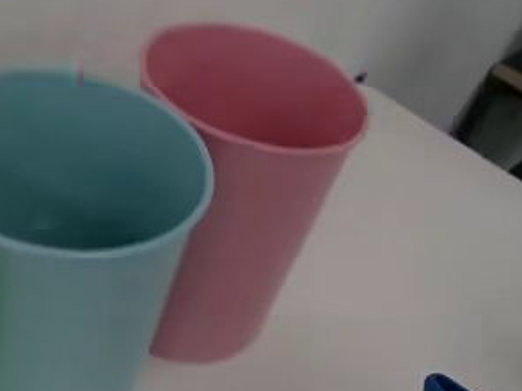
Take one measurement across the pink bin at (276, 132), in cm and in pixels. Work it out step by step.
True size: about 23.6 cm
Edge pixels: (251, 30), (262, 323)
Size in pixels = sqrt((262 - 251)^2 + (323 - 30)^2) = 293 px
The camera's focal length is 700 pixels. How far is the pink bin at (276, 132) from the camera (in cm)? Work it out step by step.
Depth = focal length * true size / size in pixels = 700 * 23.6 / 293 = 56.4 cm
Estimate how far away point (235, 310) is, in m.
0.528
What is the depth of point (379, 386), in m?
0.578
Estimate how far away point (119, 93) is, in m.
0.440
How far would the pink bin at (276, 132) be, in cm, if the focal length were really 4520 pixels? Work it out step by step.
Depth = focal length * true size / size in pixels = 4520 * 23.6 / 293 = 364.1 cm
